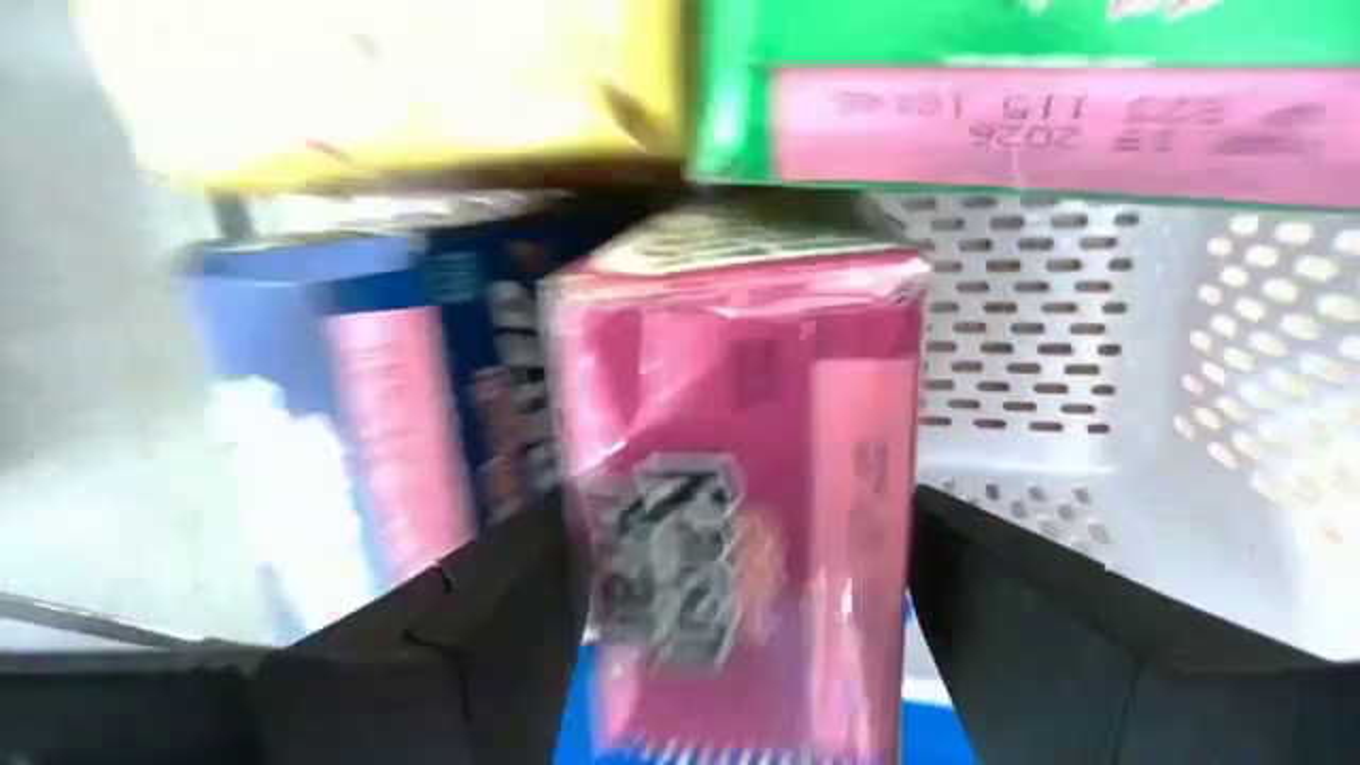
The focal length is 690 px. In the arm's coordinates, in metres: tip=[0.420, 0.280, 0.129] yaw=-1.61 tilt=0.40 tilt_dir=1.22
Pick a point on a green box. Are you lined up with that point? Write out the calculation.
Green box: at (1021, 96)
Where the gripper would land: (749, 509)
Error right in the image ≈ 0.032 m
Error up in the image ≈ 0.055 m
Image right, in the arm's axes = (cos(yaw), sin(yaw)) = (cos(-1.61), sin(-1.61)) = (-0.039, -0.999)
Image up, in the arm's axes = (-sin(yaw), cos(yaw)) = (0.999, -0.039)
Move = error right · image right + error up · image up = 0.032 · (-0.039, -0.999) + 0.055 · (0.999, -0.039) = (0.054, -0.034) m
Goal = tip + move = (0.420, 0.280) + (0.054, -0.034) = (0.474, 0.246) m
Length of the move = √(0.054² + (-0.034)²) = 0.064 m
Lined up (within 0.02 m)? 0.064 ≥ 0.02, so no
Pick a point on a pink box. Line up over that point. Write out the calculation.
Pink box: at (734, 489)
Where the gripper would land: (749, 509)
Error right in the image ≈ 0.006 m (as if seen from straight overhead; perspective puts the point's pixel left of the landing spot)
Error up in the image ≈ 0.015 m
Image right, in the arm's axes = (cos(yaw), sin(yaw)) = (cos(-1.61), sin(-1.61)) = (-0.039, -0.999)
Image up, in the arm's axes = (-sin(yaw), cos(yaw)) = (0.999, -0.039)
Move = error right · image right + error up · image up = 0.006 · (-0.039, -0.999) + 0.015 · (0.999, -0.039) = (0.015, -0.007) m
Goal = tip + move = (0.420, 0.280) + (0.015, -0.007) = (0.435, 0.273) m
Length of the move = √(0.015² + (-0.007)²) = 0.017 m
Already lined up (within 0.02 m)? 0.017 < 0.02, so yes
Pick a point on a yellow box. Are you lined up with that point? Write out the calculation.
Yellow box: at (385, 88)
Where the gripper would land: (749, 509)
Error right in the image ≈ -0.031 m
Error up in the image ≈ 0.059 m
Image right, in the arm's axes = (cos(yaw), sin(yaw)) = (cos(-1.61), sin(-1.61)) = (-0.039, -0.999)
Image up, in the arm's axes = (-sin(yaw), cos(yaw)) = (0.999, -0.039)
Move = error right · image right + error up · image up = -0.031 · (-0.039, -0.999) + 0.059 · (0.999, -0.039) = (0.060, 0.029) m
Goal = tip + move = (0.420, 0.280) + (0.060, 0.029) = (0.480, 0.309) m
Length of the move = √(0.060² + 0.029²) = 0.067 m
Lined up (within 0.02 m)? 0.067 ≥ 0.02, so no
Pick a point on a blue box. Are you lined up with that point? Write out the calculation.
Blue box: at (364, 404)
Where the gripper would land: (749, 509)
Error right in the image ≈ -0.042 m
Error up in the image ≈ 0.021 m
Image right, in the arm's axes = (cos(yaw), sin(yaw)) = (cos(-1.61), sin(-1.61)) = (-0.039, -0.999)
Image up, in the arm's axes = (-sin(yaw), cos(yaw)) = (0.999, -0.039)
Move = error right · image right + error up · image up = -0.042 · (-0.039, -0.999) + 0.021 · (0.999, -0.039) = (0.023, 0.041) m
Goal = tip + move = (0.420, 0.280) + (0.023, 0.041) = (0.443, 0.321) m
Length of the move = √(0.023² + 0.041²) = 0.047 m
Lined up (within 0.02 m)? 0.047 ≥ 0.02, so no
